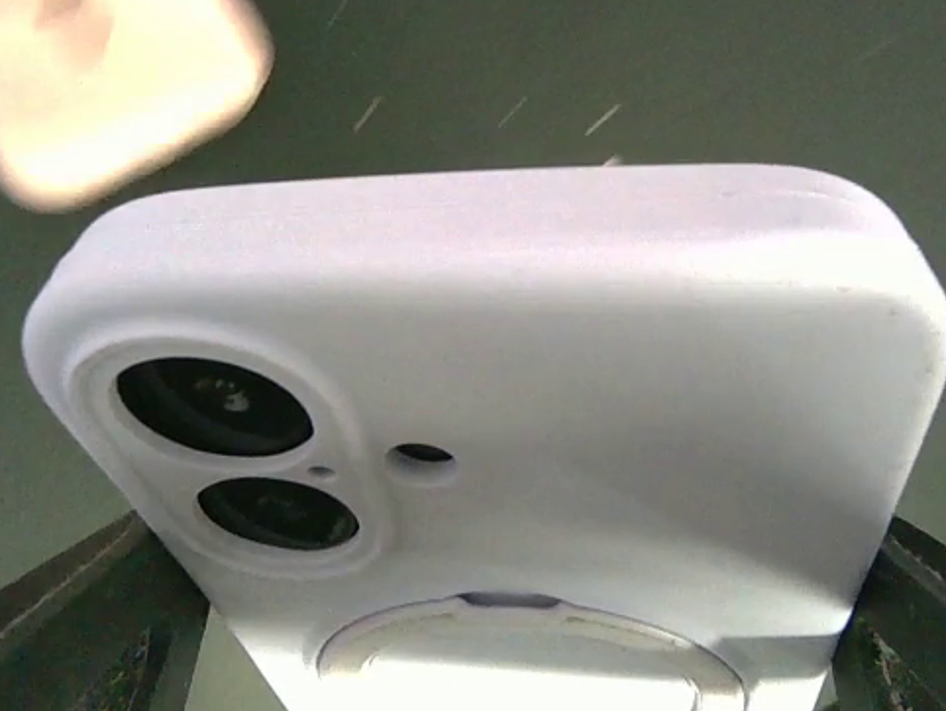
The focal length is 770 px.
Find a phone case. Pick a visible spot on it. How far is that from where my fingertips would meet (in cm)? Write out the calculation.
Where the fingertips would meet: pixel (513, 540), depth ≈ 9.6 cm
Phone case: pixel (617, 405), depth ≈ 6.6 cm
Forward = object depth − fingertip depth = 6.6 − 9.6 = -3.0 cm
Right of the fingertips ≈ 0.9 cm
Down from the fingertips ≈ -2.2 cm
Straight-line distance = √(forward² + right² + down²) = √((-3.0)² + 0.9² + (-2.2)²) = 3.8 cm
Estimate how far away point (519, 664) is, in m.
0.10
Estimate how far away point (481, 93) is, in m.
0.24
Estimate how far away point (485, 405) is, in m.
0.07
